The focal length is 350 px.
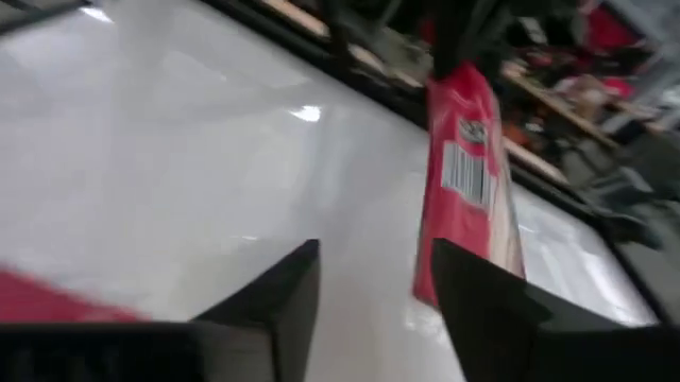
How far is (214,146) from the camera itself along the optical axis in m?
0.247

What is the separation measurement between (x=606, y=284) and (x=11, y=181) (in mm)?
583

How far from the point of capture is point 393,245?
277mm

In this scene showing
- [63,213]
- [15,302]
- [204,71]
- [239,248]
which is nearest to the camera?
[15,302]

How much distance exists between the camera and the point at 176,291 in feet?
0.546

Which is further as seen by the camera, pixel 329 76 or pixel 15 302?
pixel 329 76

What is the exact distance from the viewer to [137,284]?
0.159m

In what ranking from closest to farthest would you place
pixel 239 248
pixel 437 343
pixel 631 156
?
pixel 239 248
pixel 437 343
pixel 631 156

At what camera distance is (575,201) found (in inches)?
21.98

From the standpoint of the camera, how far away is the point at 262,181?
248 millimetres

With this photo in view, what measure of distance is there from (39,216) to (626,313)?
56.4cm

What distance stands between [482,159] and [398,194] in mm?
170

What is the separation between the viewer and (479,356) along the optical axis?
0.247 ft

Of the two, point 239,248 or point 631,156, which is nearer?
point 239,248

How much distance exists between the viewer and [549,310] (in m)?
0.061

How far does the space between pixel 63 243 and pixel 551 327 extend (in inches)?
7.39

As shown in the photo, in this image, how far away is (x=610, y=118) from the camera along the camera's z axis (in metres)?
3.049

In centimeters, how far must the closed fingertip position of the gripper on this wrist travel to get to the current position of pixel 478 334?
4.1

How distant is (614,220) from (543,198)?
0.139 metres

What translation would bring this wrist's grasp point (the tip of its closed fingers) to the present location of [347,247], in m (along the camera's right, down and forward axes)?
(-0.006, 0.021, 0.139)

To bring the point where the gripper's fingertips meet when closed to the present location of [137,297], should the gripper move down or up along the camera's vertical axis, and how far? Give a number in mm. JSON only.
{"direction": "down", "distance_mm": 29}

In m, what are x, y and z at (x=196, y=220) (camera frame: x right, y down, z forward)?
(-0.084, 0.016, 0.198)

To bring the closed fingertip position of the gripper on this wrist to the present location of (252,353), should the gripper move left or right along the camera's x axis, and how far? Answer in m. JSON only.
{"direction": "left", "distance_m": 0.023}

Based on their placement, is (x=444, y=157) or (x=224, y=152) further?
(x=224, y=152)

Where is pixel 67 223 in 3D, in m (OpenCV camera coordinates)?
(-0.129, 0.014, 0.160)

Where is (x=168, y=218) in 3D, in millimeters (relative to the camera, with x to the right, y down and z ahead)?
(-96, 14, 190)
